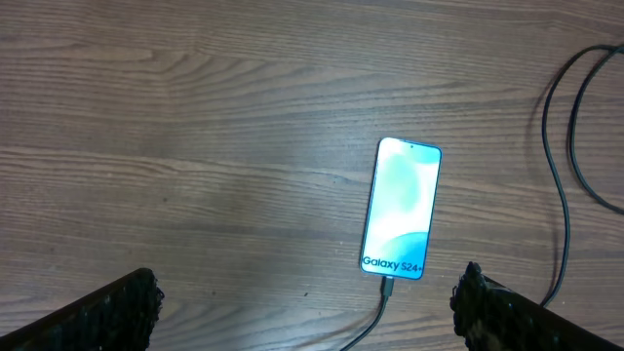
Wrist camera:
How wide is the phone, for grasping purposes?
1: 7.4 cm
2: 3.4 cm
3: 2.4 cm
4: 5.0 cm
1
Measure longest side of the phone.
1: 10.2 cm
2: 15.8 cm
2
